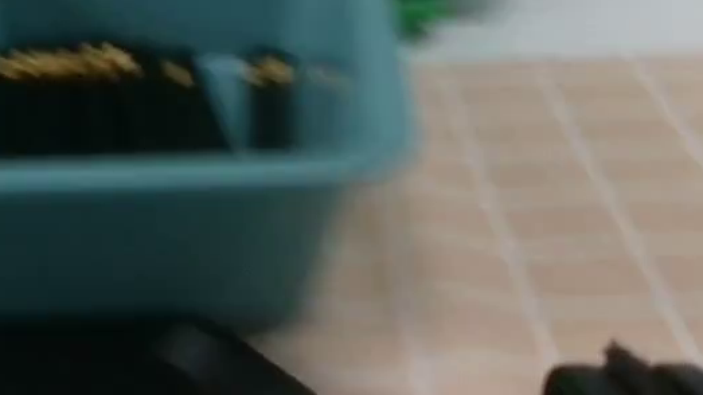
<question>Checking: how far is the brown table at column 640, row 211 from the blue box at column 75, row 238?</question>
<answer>10.3 inches</answer>
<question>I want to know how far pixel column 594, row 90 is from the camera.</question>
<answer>25.9 inches</answer>
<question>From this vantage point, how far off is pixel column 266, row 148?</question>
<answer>22.2 inches</answer>
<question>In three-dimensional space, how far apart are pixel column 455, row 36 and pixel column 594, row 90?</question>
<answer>3.7 inches</answer>
